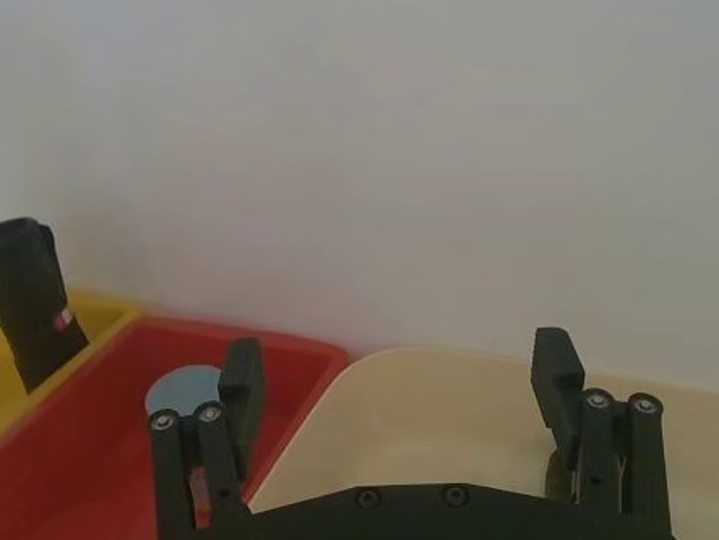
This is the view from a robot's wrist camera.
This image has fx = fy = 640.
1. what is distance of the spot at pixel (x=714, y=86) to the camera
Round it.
11 in.
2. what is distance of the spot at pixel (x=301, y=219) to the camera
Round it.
16 in.
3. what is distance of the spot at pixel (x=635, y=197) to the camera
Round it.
12 in.
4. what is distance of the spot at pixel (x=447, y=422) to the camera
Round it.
16 in.
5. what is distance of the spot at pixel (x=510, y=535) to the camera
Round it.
4 in.
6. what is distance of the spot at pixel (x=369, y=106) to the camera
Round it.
14 in.
